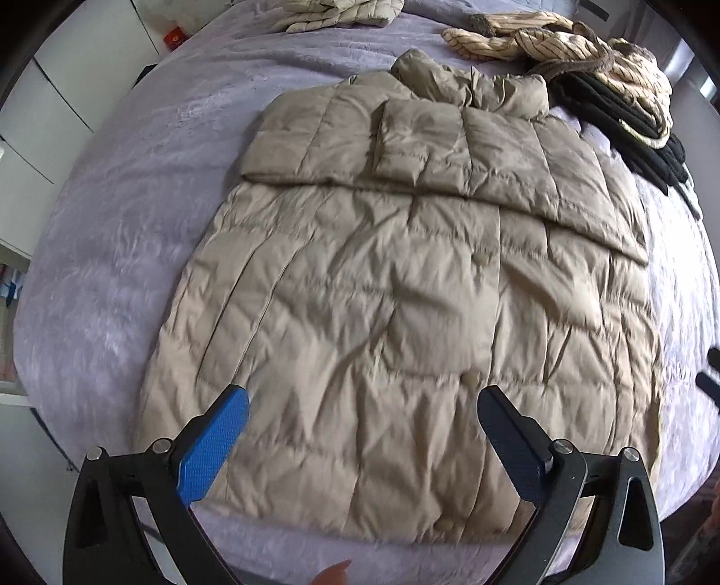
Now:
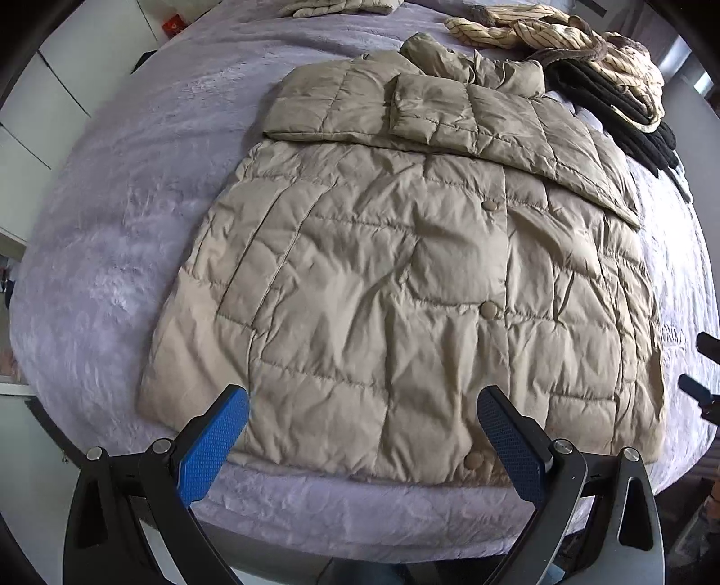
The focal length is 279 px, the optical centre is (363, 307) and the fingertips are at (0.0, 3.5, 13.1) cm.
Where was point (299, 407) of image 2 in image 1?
[273, 473]
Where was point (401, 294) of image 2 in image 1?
[374, 369]
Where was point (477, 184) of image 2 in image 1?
[467, 232]
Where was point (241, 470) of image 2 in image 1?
[225, 519]
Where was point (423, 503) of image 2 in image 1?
[393, 558]
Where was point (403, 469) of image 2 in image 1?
[371, 533]
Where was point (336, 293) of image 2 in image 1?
[308, 364]
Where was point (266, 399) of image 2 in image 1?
[243, 464]
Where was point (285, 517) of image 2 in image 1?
[266, 559]
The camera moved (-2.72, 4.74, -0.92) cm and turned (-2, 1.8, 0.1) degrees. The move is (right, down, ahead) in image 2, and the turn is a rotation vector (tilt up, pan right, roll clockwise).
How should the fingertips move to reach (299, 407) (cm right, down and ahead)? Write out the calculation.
Same point in image 1: (273, 473)
Lens distortion: too large to triangulate
Estimated depth ≈ 18.5 cm
Right of the camera ≈ -4.5 cm
Down from the camera ≈ 7.1 cm
From the fingertips = (right, down, depth) - fingertips = (-4.5, 7.1, 18.5) - (0.0, 3.5, 13.1) = (-4.5, 3.6, 5.4) cm
Would closing now pinch that exact spot? no
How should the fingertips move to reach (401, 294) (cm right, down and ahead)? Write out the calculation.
Same point in image 1: (374, 369)
Lens distortion: small
With the camera's turn undone = (374, 369) rotated by (2, -1.8, -0.1) degrees = (365, 359)
Shift in y = 359 - 294 = 65 px
Pixels from centre = 359 - 307 = 52 px
Depth = (focal length · move down - pixels from centre · move ahead) / shift = (279 · 4.74 - 52 · (-0.92)) / 65 = (1322.46 - (-47.84)) / 65 = 1370.3 / 65 = 21.1 cm
Right of the camera = (x - centre x) · depth / focal length = (401 - 363) · 21.1 / 279 = 2.9 cm
Down from the camera = (y - centre y) · depth / focal length = (294 - 307) · 21.1 / 279 = -1.0 cm
From the fingertips = (right, down, depth) - fingertips = (2.9, -1.0, 21.1) - (0.0, 3.5, 13.1) = (2.9, -4.5, 8.0) cm
Would closing now pinch that exact spot? no
